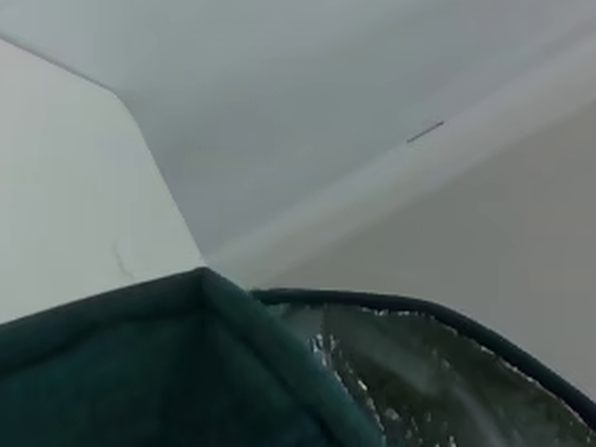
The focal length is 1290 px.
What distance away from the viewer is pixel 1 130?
618mm

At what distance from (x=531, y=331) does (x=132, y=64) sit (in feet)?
2.73

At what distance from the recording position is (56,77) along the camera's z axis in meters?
0.74

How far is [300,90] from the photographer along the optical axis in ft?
3.25

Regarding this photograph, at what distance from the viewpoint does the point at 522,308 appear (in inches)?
59.44

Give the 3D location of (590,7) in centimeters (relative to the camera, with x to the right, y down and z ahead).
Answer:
(24.6, -18.2, 115.2)

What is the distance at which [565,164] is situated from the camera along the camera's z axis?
1.50m

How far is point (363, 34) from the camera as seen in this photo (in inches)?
36.92

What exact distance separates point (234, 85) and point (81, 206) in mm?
269

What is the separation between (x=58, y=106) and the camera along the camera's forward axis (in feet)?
2.34

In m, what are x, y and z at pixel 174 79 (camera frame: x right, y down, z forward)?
(-0.080, -0.095, 0.850)

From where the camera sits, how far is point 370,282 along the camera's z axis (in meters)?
1.54

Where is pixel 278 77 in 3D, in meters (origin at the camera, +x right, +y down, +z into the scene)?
(-0.014, -0.105, 0.943)

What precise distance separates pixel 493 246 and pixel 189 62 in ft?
2.47

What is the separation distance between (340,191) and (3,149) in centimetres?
75.9

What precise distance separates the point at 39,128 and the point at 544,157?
0.93m

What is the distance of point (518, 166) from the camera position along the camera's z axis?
151.0 centimetres
